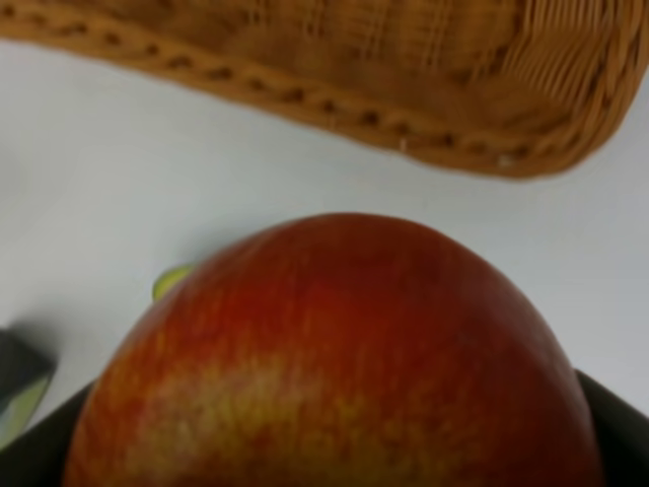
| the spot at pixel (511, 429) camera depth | 0.072 m |
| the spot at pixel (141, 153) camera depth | 0.281 m |
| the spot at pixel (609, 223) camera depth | 0.266 m |
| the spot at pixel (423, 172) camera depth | 0.271 m |
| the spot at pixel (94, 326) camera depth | 0.292 m |
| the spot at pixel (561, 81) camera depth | 0.215 m |
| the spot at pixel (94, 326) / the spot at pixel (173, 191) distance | 0.075 m |
